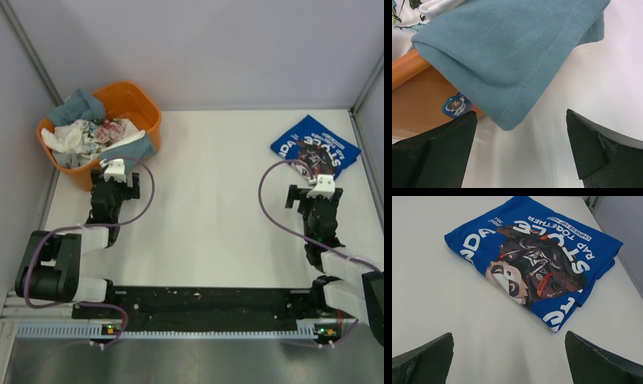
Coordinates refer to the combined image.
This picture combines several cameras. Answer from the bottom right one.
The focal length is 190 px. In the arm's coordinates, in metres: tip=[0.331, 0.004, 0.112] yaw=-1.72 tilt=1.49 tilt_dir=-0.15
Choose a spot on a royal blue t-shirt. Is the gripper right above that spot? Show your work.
Royal blue t-shirt: at (534, 258)
Where the gripper would land: (505, 373)
Error right in the image ~ 0.040 m
Error up in the image ~ 0.168 m
Image right, in the arm's axes = (cos(yaw), sin(yaw)) = (cos(-1.72), sin(-1.72)) = (-0.149, -0.989)
Image up, in the arm's axes = (-sin(yaw), cos(yaw)) = (0.989, -0.149)
Move = error right * image right + error up * image up = 0.040 * (-0.149, -0.989) + 0.168 * (0.989, -0.149) = (0.160, -0.065) m
Target = tip + move = (0.331, 0.004) + (0.160, -0.065) = (0.491, -0.061) m
Length of the move = sqrt(0.160**2 + (-0.065)**2) = 0.173 m
Lined up (within 0.02 m)? 0.173 >= 0.02, so no
